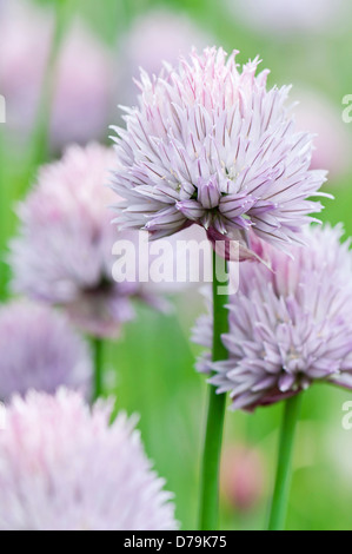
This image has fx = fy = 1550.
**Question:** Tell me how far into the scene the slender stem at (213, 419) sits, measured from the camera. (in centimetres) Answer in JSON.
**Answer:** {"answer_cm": 21.7}

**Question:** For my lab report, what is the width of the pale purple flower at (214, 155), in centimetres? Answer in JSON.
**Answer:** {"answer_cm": 2.9}

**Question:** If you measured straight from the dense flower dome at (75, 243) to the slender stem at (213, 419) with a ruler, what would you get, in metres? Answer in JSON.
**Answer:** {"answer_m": 0.091}

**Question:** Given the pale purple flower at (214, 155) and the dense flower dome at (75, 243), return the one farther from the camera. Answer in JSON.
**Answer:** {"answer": "dense flower dome"}

